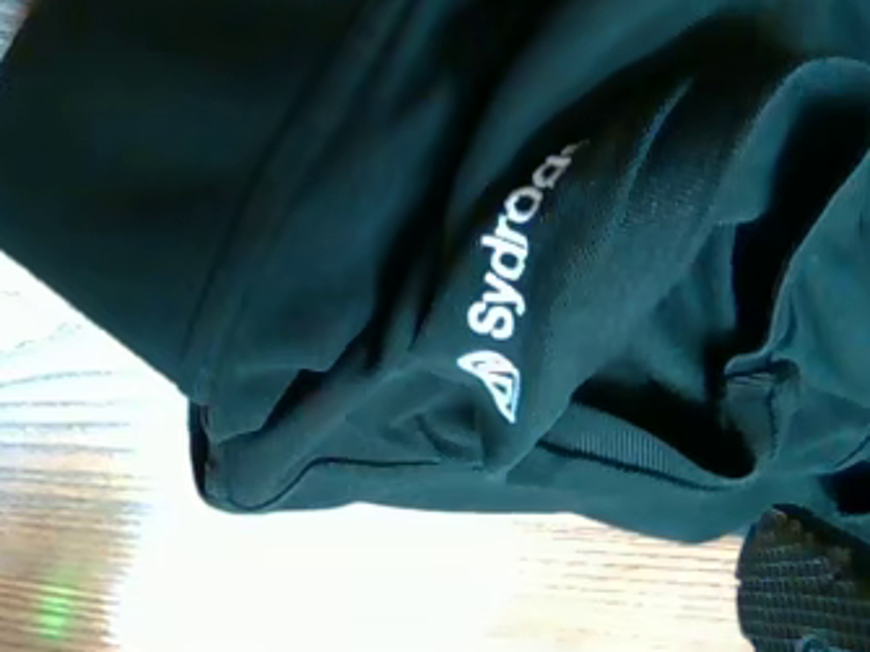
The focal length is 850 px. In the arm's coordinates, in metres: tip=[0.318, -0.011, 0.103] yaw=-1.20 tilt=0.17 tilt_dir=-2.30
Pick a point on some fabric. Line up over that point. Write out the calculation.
Fabric: at (572, 118)
Spot straight below the gripper: (313, 176)
Error right in the picture ≈ 0.046 m
Error up in the picture ≈ 0.014 m
Picture right, in the arm's axes = (cos(yaw), sin(yaw)) = (cos(-1.20), sin(-1.20)) = (0.362, -0.932)
Picture up, in the arm's axes = (-sin(yaw), cos(yaw)) = (0.932, 0.362)
Move = error right × picture right + error up × picture up = 0.046 × (0.362, -0.932) + 0.014 × (0.932, 0.362) = (0.030, -0.038) m
Target = tip + move = (0.318, -0.011) + (0.030, -0.038) = (0.348, -0.049) m
Length of the move = √(0.030² + (-0.038)²) = 0.048 m
Already lined up (within 0.02 m)? 0.048 ≥ 0.02, so no
